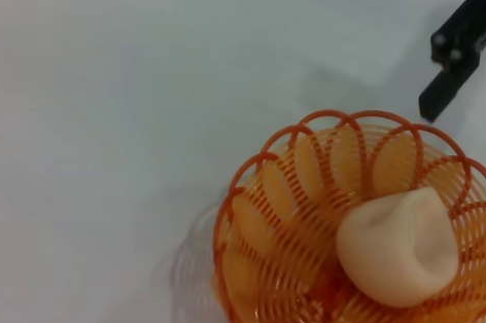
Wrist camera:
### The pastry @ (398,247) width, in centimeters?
6.3 cm or so.

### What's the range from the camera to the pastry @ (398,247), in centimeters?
The camera is 30.6 cm from the pastry @ (398,247).

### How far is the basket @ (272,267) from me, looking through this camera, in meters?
I'd say 0.321 m.

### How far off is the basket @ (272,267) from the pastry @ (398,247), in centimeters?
Best guess: 6.4 cm.

